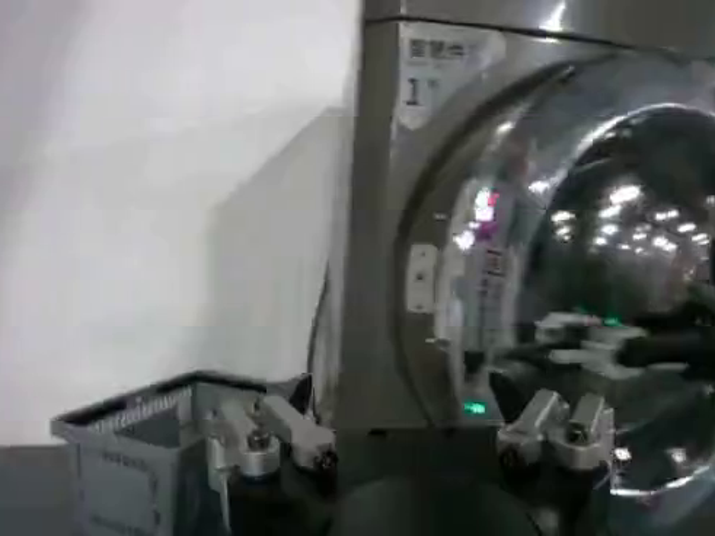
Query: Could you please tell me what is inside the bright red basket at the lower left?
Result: The basket is grey, not red, and its contents aren't clear.
Query: Report the depth value at the spot at x=236, y=227. In m, please. Digits only.
Result: 1.38
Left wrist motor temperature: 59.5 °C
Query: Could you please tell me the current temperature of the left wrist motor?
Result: The left wrist motor is at 59.5 °C.
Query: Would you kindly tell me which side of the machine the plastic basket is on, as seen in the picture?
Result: The basket is to the left of the machine.
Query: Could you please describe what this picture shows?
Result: A slightly blurry view shows two robot grippers in front of a silver front-loading machine with a round glass door, with a grey plastic basket at the lower left and a white wall behind.
Query: Is the spot at x=134, y=283 nearer than 2 m to the camera or not? (yes/no)
Result: yes
Query: Find the depth of the door at pixel x=644, y=219. In m, please. Digits only.
Result: 0.61
Query: Is the spot at x=347, y=268 or the spot at x=6, y=101 the nearer one?
Result: spot at x=347, y=268
